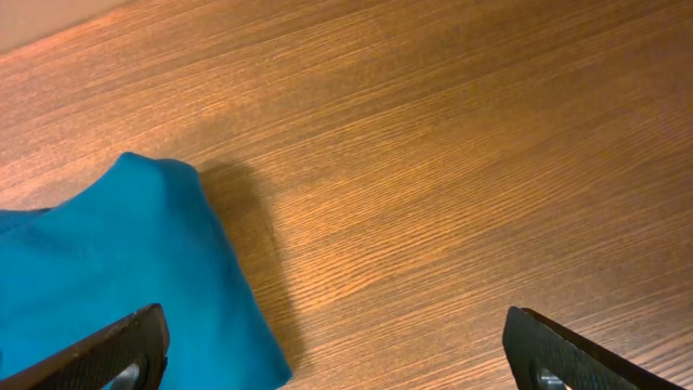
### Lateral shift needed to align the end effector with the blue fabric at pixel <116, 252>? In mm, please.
162 to the left

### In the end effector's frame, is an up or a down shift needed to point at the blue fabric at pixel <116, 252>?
down

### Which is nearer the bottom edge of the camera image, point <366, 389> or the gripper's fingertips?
point <366, 389>

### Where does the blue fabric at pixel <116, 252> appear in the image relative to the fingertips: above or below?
above

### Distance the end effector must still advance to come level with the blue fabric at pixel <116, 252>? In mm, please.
135

